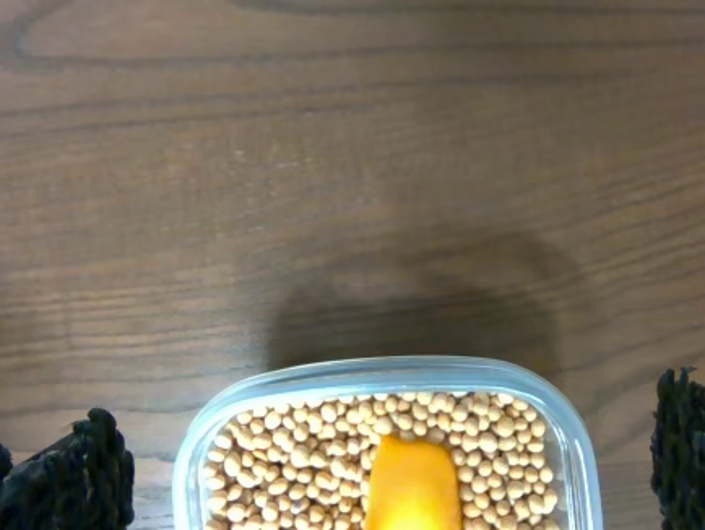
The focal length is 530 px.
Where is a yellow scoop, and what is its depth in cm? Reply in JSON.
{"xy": [415, 522], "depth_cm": 18.5}
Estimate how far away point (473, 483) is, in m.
0.210
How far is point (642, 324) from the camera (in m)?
0.260
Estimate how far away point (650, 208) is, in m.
0.258
